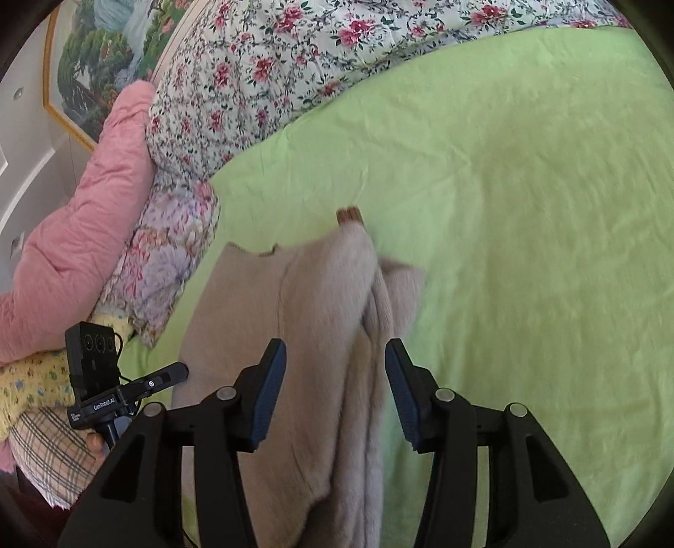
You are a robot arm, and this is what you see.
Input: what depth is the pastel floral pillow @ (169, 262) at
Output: Maybe 56.0 cm.
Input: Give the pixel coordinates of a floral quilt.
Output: (274, 63)
